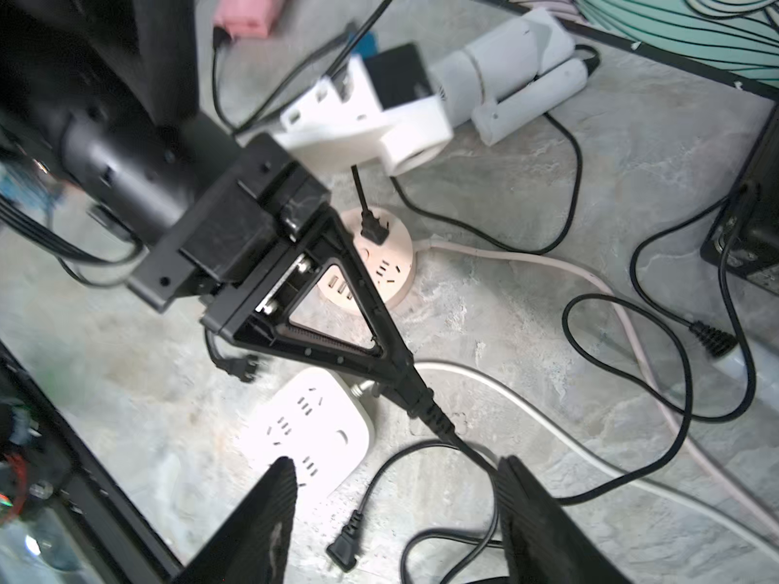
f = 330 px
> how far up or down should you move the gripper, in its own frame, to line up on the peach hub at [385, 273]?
Down by 1.9 inches.
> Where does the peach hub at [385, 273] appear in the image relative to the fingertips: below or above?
Above.
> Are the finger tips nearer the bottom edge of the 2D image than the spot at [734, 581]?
No.
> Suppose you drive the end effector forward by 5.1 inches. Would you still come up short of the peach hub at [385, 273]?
Yes.
